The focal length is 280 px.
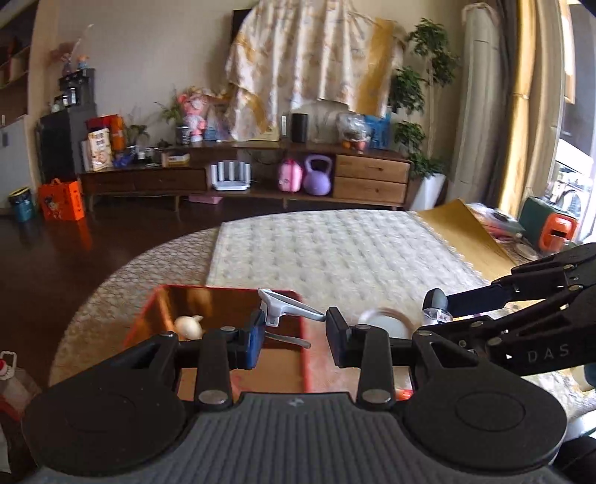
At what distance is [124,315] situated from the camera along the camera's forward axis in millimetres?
353

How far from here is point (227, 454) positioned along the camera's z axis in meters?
0.042

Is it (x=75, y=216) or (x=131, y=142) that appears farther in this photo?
(x=131, y=142)

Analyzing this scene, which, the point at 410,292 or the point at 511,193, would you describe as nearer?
the point at 410,292

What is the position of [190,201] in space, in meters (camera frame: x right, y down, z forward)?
(-0.799, -0.357, 2.021)

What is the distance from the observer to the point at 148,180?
68.33 inches

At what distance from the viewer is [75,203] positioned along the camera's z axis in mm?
1656

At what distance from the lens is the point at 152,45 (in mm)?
1514

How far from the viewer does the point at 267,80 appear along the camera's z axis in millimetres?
1620

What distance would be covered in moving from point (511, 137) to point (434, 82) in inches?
25.44

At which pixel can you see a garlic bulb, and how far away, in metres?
(188, 326), 0.314 metres

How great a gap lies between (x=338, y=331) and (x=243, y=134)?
6.350ft

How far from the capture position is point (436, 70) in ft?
4.705

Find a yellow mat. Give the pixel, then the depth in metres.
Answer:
(466,231), 0.668 metres

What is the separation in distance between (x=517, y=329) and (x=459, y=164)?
6.631 ft

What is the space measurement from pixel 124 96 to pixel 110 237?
46.72 inches

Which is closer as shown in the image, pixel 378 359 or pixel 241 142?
pixel 378 359

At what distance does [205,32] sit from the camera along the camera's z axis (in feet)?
4.894

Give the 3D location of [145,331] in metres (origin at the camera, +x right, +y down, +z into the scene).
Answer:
(-0.173, 0.096, 0.278)
